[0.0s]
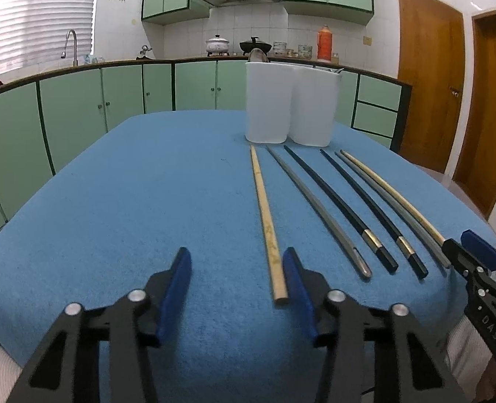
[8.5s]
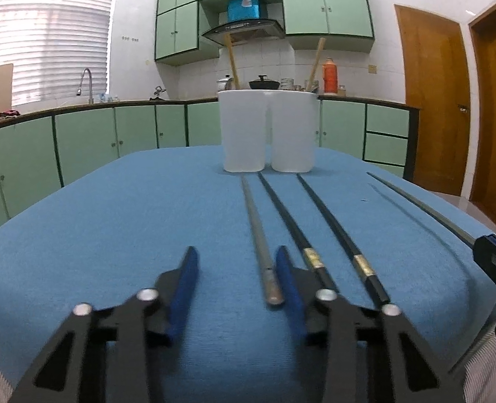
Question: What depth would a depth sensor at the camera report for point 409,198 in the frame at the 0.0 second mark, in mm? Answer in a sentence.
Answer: The camera's distance to point 409,198 in the frame at the 0.0 second mark comes out to 215 mm.

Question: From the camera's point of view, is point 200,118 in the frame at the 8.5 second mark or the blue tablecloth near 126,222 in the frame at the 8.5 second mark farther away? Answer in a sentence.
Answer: Depth comparison of the blue tablecloth near 126,222 in the frame at the 8.5 second mark and point 200,118 in the frame at the 8.5 second mark: the farther is point 200,118 in the frame at the 8.5 second mark.

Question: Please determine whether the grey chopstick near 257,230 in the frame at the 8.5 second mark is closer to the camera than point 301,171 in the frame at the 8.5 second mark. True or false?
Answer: True

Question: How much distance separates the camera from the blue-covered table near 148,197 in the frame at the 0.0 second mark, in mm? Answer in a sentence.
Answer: The camera's distance to the blue-covered table near 148,197 in the frame at the 0.0 second mark comes out to 186 mm.

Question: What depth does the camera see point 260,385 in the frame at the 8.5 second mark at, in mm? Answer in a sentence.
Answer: Point 260,385 in the frame at the 8.5 second mark is at a depth of 61 mm.

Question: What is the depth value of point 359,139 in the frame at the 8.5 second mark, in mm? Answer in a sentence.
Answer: The distance from the camera to point 359,139 in the frame at the 8.5 second mark is 1577 mm.

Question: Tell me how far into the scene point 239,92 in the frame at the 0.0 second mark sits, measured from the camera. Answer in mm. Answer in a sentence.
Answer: The depth at point 239,92 in the frame at the 0.0 second mark is 1784 mm.

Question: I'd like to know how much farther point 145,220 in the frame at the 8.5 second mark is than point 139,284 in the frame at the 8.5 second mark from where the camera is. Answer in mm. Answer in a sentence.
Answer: Along the depth axis, point 145,220 in the frame at the 8.5 second mark lies beyond point 139,284 in the frame at the 8.5 second mark by 74 mm.

